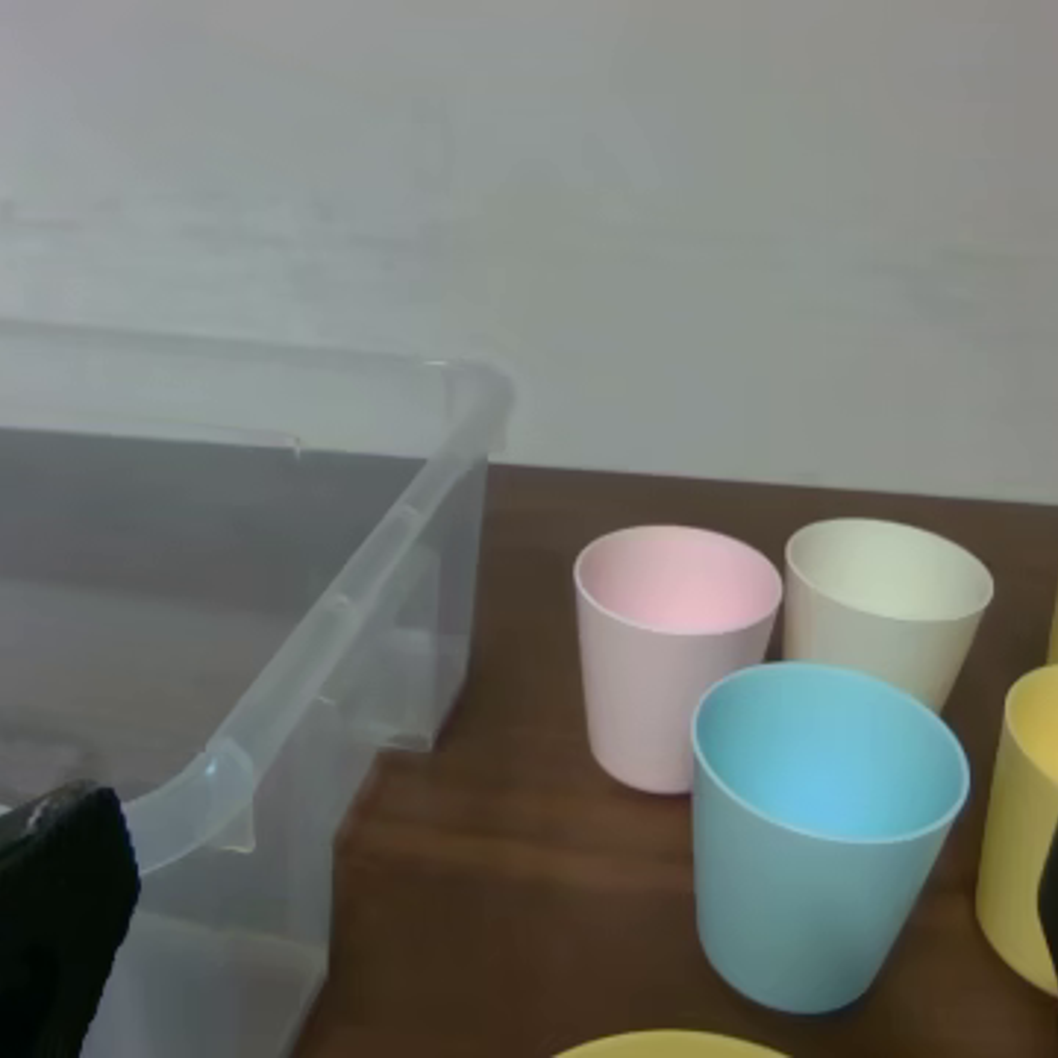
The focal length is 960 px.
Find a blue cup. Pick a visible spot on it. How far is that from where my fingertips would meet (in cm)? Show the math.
Where the fingertips would meet: pixel (571, 875), depth ≈ 9.5 cm
Blue cup: pixel (827, 753), depth ≈ 31.1 cm
Ahead = object depth - fingertip depth = 31.1 - 9.5 = 21.6 cm
Right of the fingertips ≈ 8.3 cm
Down from the fingertips ≈ 4.0 cm
Distance = sqrt(ahead^2 + right^2 + down^2) = sqrt(21.6^2 + 8.3^2 + 4.0^2) = 23.5 cm
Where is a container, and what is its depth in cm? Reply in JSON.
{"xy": [48, 556], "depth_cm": 44.4}
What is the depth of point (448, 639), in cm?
38.3
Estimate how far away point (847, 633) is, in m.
0.344
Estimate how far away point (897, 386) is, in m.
0.587
